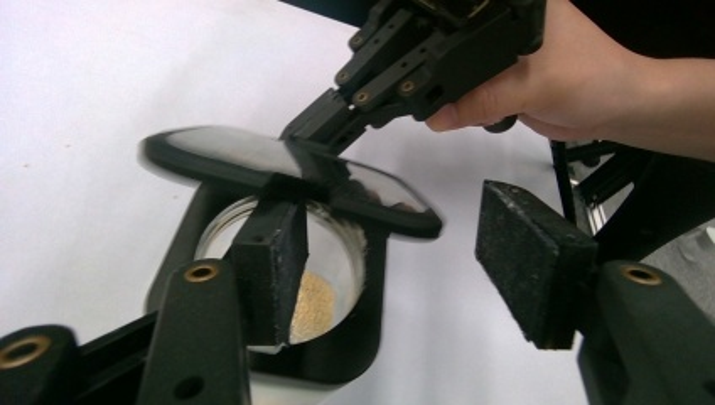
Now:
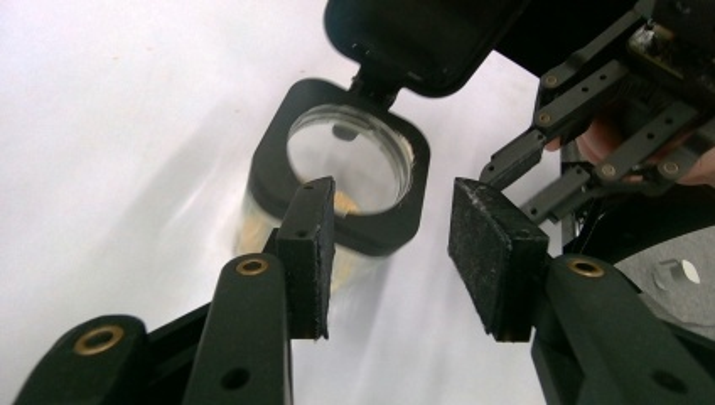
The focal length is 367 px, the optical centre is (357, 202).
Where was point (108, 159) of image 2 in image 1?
[19, 292]
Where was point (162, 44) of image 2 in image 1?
[83, 137]
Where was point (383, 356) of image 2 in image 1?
out of view
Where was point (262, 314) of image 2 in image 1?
on the gripper
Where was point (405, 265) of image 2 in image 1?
[394, 342]
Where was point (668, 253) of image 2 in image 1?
hidden
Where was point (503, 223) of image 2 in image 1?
on the gripper
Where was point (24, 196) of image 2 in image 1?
out of view
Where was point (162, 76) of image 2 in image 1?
[84, 175]
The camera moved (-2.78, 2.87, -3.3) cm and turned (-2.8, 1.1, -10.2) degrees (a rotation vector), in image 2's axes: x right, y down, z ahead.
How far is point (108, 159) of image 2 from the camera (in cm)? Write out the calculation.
Same point in image 1: (19, 292)
Lens distortion: small
Without the rotation = (19, 292) rotated by (2.8, -1.1, 10.2) degrees = (-1, 212)
Shift in x = -1 - 108 = -109 px
Pixels from centre = -1 - 357 = -358 px
Depth = (focal length * move right - pixels from centre * move ahead) / shift = (367 * (-2.78) - (-358) * (-3.3)) / (-109) = (-1020.26 - 1181.4) / (-109) = -2201.66 / (-109) = 20.2 cm
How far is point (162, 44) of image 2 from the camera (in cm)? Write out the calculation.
Same point in image 1: (83, 137)
Lens distortion: small
Without the rotation = (83, 137) rotated by (2.8, -1.1, 10.2) degrees = (86, 68)
Shift in x = 86 - 162 = -76 px
Pixels from centre = 86 - 357 = -271 px
Depth = (focal length * move right - pixels from centre * move ahead) / shift = (367 * (-2.78) - (-271) * (-3.3)) / (-76) = (-1020.26 - 894.3) / (-76) = -1914.56 / (-76) = 25.2 cm
